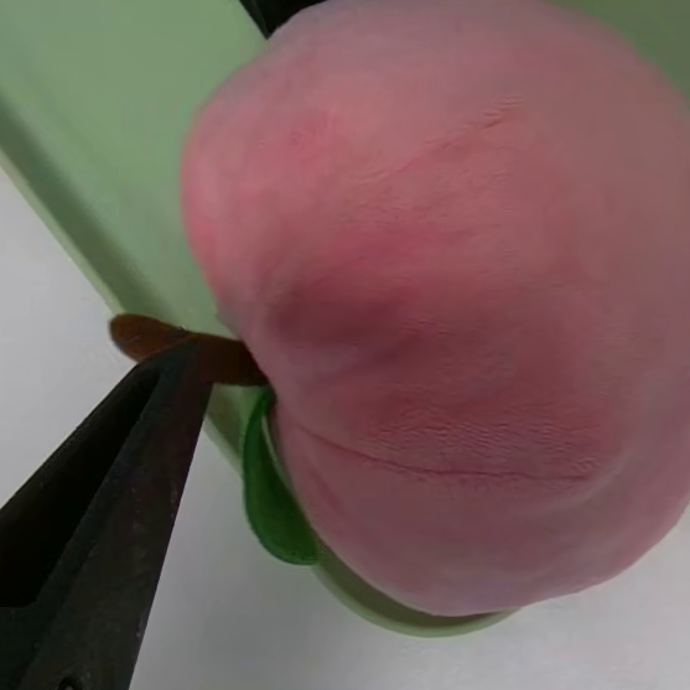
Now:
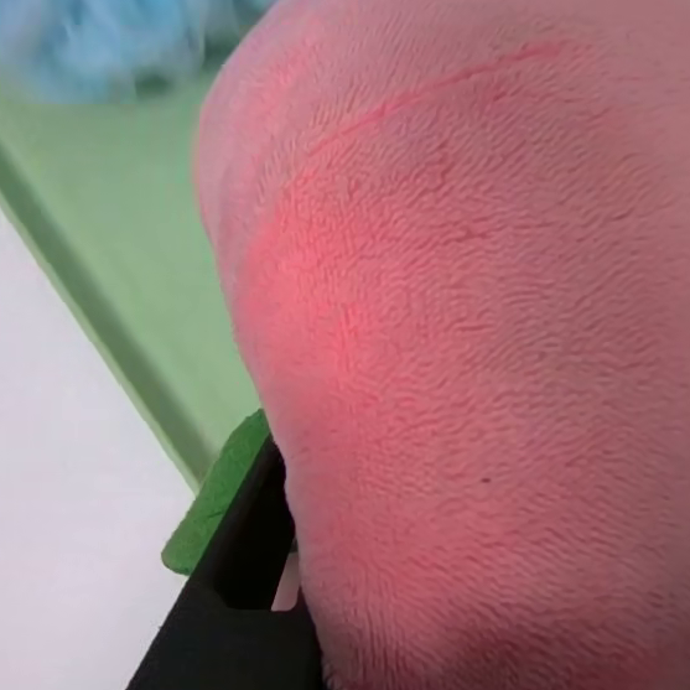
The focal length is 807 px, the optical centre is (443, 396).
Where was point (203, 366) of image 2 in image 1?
[72, 97]
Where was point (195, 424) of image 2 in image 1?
[65, 170]
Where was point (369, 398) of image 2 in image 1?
moved
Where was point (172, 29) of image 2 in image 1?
out of view
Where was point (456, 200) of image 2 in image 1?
moved
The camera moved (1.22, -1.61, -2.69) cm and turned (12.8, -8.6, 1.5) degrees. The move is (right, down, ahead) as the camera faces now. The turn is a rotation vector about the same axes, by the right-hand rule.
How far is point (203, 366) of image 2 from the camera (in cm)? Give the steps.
Same point in image 1: (72, 97)
Lens distortion: small
Corrected for the turn = (72, 97) rotated by (-12.8, 8.6, -1.5) degrees = (221, 307)
Shift in y = 307 - 366 = -59 px
Pixels from centre = 307 - 396 = -89 px
Depth = (focal length * move down - pixels from centre * move ahead) / shift = (807 * (-1.61) - (-89) * (-2.69)) / (-59) = (-1299.27 - 239.41) / (-59) = -1538.68 / (-59) = 26.1 cm
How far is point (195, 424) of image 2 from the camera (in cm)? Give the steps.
Same point in image 1: (65, 170)
Lens distortion: small
Corrected for the turn = (65, 170) rotated by (-12.8, 8.6, -1.5) degrees = (211, 371)
Shift in y = 371 - 424 = -53 px
Pixels from centre = 371 - 396 = -25 px
Depth = (focal length * move down - pixels from centre * move ahead) / shift = (807 * (-1.61) - (-25) * (-2.69)) / (-53) = (-1299.27 - 67.25) / (-53) = -1366.52 / (-53) = 25.8 cm
